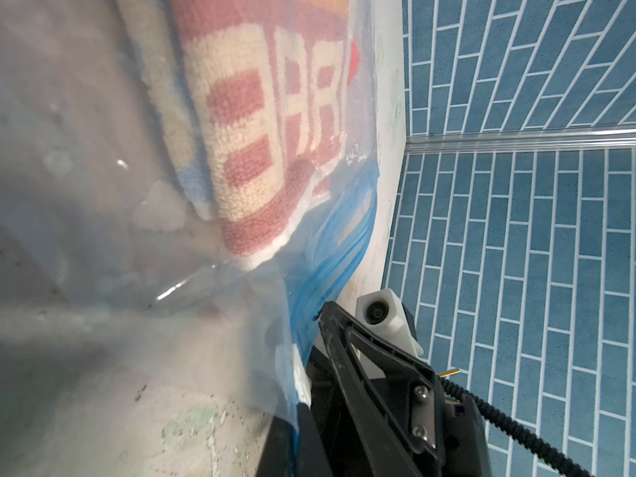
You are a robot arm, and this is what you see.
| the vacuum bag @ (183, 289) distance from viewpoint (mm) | 98 |
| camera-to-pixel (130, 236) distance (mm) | 78 |
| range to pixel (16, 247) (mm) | 54 |
